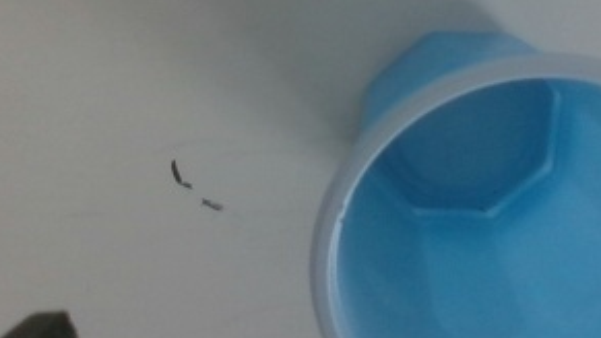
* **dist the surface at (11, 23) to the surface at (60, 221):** 4.8 centimeters.
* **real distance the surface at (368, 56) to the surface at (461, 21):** 2.3 centimeters.
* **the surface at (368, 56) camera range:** 21.4 centimeters.
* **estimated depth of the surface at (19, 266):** 22.9 centimeters.
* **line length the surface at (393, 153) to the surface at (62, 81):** 7.7 centimeters.
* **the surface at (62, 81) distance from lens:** 21.7 centimeters.
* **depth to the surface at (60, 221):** 22.6 centimeters.
